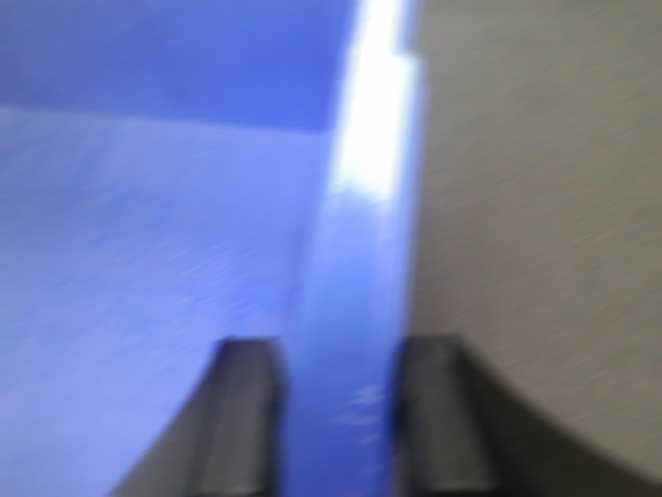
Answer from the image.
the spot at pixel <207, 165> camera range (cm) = 32.6
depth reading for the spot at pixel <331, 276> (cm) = 10.6
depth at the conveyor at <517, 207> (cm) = 50.6
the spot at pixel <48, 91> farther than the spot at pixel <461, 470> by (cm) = 25.6
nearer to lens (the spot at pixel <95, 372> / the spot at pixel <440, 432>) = spot at pixel <440, 432>
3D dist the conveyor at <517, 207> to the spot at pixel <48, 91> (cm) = 41.0
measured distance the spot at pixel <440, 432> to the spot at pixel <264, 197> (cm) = 24.6
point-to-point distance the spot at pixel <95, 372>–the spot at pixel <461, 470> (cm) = 24.6
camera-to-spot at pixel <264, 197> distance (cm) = 31.5
